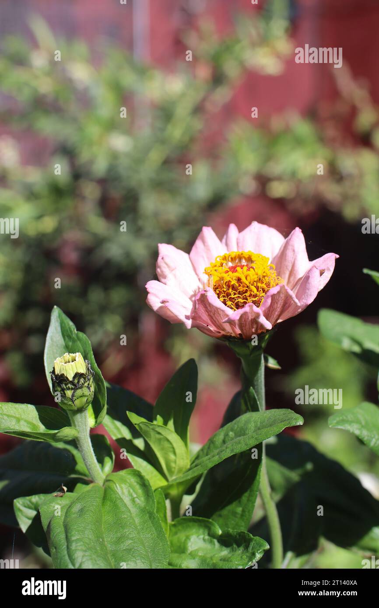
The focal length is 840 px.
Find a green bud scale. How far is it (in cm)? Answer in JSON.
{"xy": [73, 381], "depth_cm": 27.8}
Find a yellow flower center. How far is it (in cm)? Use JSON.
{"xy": [241, 278], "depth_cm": 31.0}
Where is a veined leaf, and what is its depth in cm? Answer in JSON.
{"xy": [239, 439], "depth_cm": 27.9}
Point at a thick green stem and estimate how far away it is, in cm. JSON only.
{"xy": [265, 490], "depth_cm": 31.0}
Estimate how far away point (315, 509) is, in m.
0.35
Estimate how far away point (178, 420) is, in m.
0.31
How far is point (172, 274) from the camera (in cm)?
31.0
